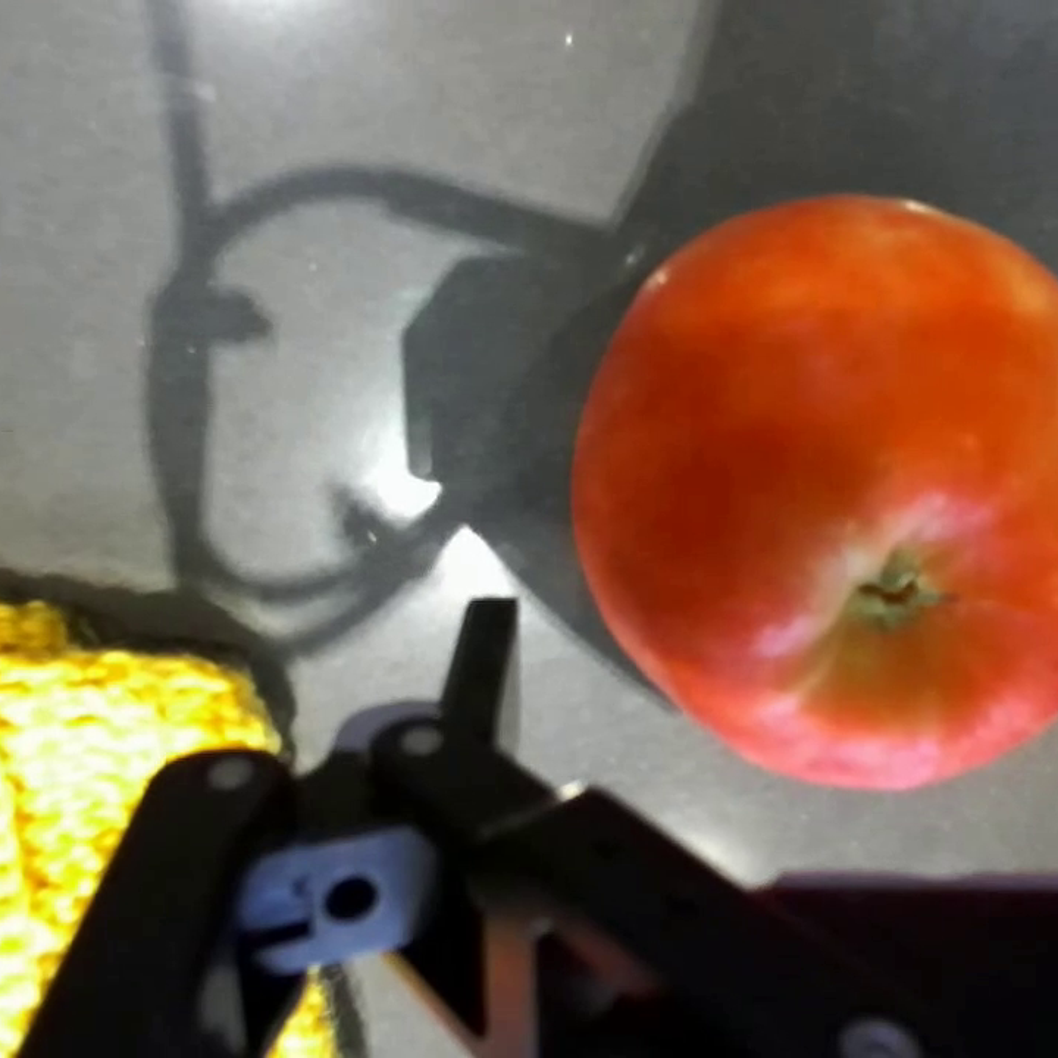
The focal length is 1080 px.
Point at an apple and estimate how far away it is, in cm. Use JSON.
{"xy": [857, 443], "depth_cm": 12.6}
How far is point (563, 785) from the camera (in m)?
0.230
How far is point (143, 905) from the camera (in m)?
0.089
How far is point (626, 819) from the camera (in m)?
0.095
